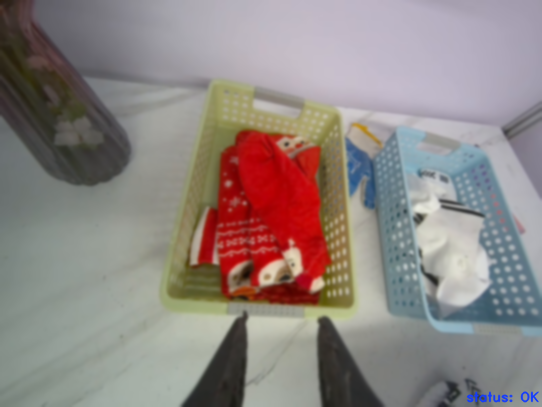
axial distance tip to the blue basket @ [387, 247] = 23.7 centimetres
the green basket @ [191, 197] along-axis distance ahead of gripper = 18.4 centimetres
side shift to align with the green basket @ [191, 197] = 11.3 centimetres left
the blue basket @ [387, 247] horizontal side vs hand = right
